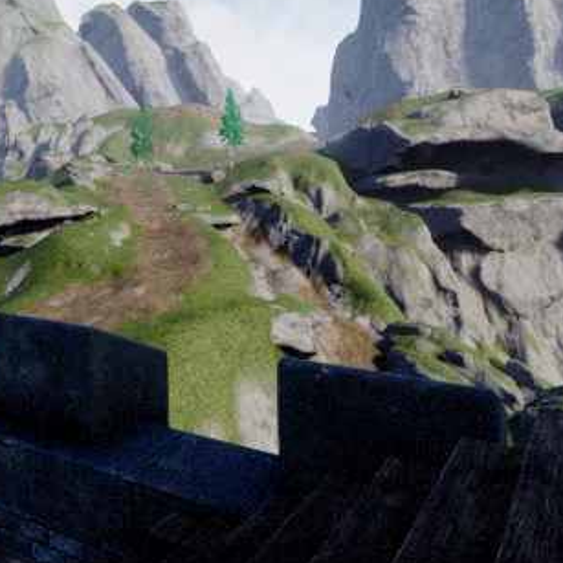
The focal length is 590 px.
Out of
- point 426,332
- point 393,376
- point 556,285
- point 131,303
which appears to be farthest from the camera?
point 556,285

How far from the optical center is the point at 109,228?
5203cm

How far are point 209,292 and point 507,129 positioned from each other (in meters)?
47.1

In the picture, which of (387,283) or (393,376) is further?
(387,283)

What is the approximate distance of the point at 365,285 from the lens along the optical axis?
165 feet

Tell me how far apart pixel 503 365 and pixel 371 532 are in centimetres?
6380

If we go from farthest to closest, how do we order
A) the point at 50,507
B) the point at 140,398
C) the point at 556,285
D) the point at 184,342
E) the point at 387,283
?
the point at 556,285, the point at 387,283, the point at 184,342, the point at 140,398, the point at 50,507

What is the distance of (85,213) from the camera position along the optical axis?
5705cm

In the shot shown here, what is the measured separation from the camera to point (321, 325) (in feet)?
132

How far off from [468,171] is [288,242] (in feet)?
102

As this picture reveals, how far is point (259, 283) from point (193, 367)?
15633 millimetres

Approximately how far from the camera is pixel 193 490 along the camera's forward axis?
14.7 feet

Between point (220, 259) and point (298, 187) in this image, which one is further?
point (298, 187)

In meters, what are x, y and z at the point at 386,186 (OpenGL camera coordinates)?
(12.20, 11.75, -72.65)

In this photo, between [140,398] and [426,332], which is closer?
[140,398]

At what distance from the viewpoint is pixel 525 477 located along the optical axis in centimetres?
232

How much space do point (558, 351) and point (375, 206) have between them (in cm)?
2372

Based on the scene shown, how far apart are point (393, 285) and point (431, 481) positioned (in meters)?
59.2

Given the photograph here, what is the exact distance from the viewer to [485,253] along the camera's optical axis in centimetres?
7288

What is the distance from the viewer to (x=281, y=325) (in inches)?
1507

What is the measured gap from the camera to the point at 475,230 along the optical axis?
71142mm

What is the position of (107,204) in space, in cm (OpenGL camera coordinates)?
(-1871, 816, -6061)

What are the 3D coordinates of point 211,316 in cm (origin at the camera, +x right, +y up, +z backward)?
(-438, -200, -3645)
